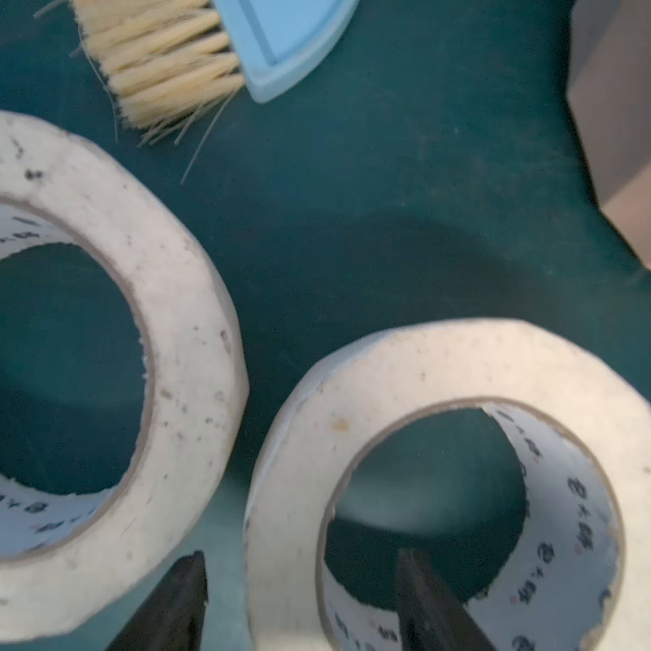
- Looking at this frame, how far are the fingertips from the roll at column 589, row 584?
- I estimate 80 mm.
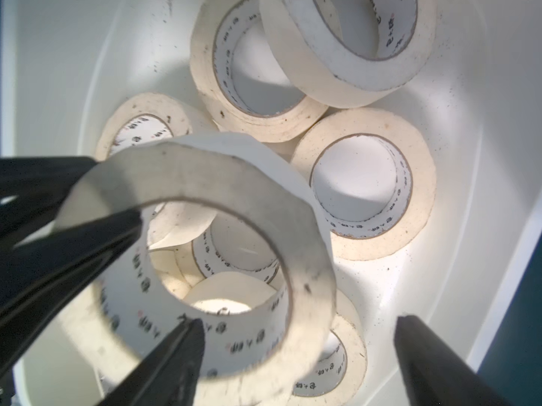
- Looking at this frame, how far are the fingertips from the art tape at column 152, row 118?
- I estimate 185 mm.
